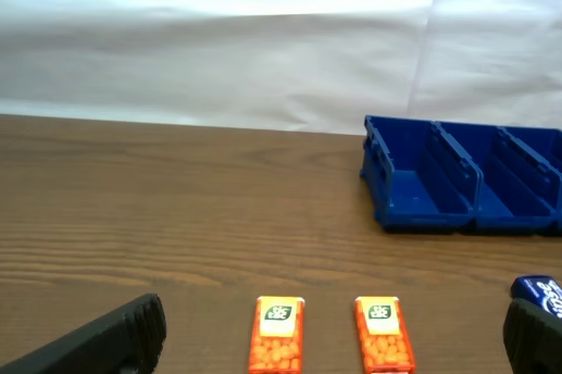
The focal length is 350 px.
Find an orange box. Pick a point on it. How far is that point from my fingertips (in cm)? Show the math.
Where the fingertips would meet: at (328, 319), depth ≈ 9.6 cm
Orange box: at (275, 363), depth ≈ 24.3 cm
Forward = object depth − fingertip depth = 24.3 − 9.6 = 14.7 cm
Right of the fingertips ≈ -3.6 cm
Down from the fingertips ≈ 8.5 cm
Total distance = √(forward² + right² + down²) = √(14.7² + (-3.6)² + 8.5²) = 17.4 cm
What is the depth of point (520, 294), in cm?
32.0
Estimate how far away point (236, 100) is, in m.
0.579
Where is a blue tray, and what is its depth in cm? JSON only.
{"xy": [457, 175], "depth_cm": 40.9}
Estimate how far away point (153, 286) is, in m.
0.303
